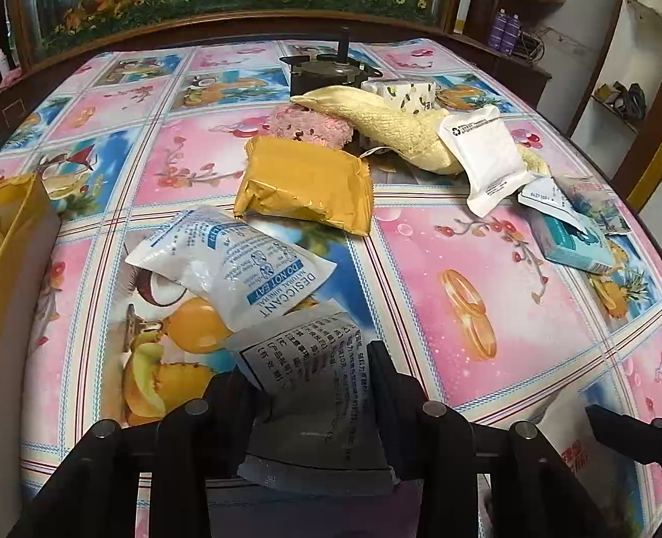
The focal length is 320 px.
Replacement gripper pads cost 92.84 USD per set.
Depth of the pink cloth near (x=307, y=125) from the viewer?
The pink cloth near (x=307, y=125) appears at a camera distance of 7.3 in.
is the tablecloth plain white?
No, it's patterned.
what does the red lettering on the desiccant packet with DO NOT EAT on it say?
The lettering on that packet is blue, not red, and it reads DESICCANT and DO NOT EAT.
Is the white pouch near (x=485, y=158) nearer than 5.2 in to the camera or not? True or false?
False
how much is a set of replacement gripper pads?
92.84 USD
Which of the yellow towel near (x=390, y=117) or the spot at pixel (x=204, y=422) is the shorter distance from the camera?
Of the yellow towel near (x=390, y=117) and the spot at pixel (x=204, y=422), nearest the camera position is the spot at pixel (x=204, y=422).
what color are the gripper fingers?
The gripper fingers are black.
